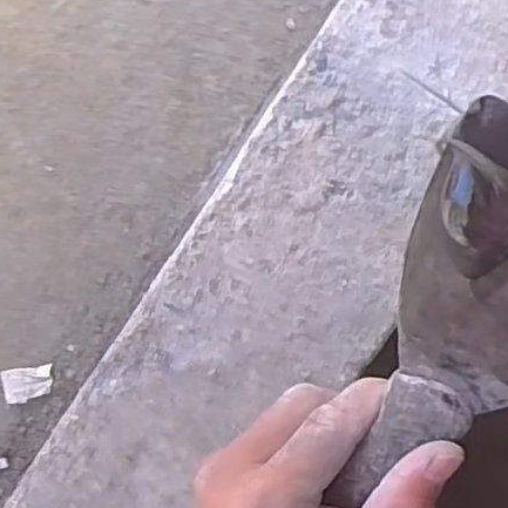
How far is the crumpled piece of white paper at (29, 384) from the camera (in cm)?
53.6
